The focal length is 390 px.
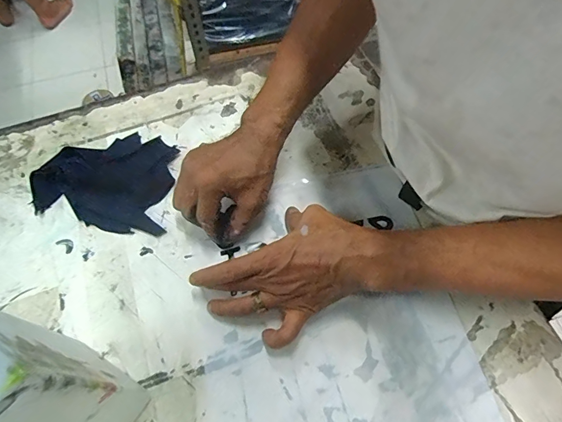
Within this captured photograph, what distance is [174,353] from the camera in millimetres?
379

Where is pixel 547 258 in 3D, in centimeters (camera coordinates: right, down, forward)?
(19.1, 3.4, 27.3)

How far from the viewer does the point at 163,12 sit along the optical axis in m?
1.14

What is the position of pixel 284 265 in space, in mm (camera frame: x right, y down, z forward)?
(3, 49, 354)

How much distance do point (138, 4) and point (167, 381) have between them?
1.13 metres

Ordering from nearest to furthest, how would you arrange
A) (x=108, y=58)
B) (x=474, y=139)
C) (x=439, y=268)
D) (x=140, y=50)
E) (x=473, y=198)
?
1. (x=474, y=139)
2. (x=439, y=268)
3. (x=473, y=198)
4. (x=140, y=50)
5. (x=108, y=58)

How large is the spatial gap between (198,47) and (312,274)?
902mm

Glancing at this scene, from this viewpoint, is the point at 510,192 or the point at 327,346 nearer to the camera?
the point at 510,192

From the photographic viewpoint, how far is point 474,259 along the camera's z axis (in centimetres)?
29.4

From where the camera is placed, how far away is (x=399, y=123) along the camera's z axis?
1.188 ft

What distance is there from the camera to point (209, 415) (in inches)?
13.87

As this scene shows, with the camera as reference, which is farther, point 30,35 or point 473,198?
point 30,35

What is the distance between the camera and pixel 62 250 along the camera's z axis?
434 mm

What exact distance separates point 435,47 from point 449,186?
0.14 metres

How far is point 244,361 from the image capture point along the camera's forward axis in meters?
0.37

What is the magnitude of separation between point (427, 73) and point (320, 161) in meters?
0.21

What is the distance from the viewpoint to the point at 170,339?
0.39 metres

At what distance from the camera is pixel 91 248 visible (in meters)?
0.43

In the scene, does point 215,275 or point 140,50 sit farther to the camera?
point 140,50

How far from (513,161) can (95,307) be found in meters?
0.39

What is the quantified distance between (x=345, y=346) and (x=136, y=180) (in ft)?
0.96

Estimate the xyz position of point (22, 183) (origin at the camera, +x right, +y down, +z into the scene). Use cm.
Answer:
(-30.5, -3.2, 47.5)

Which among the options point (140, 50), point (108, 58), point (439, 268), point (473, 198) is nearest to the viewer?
point (439, 268)
